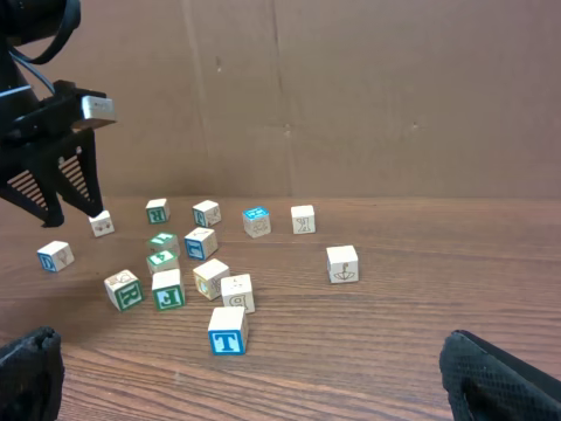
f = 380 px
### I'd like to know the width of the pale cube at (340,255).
Approx. 3.2 cm.

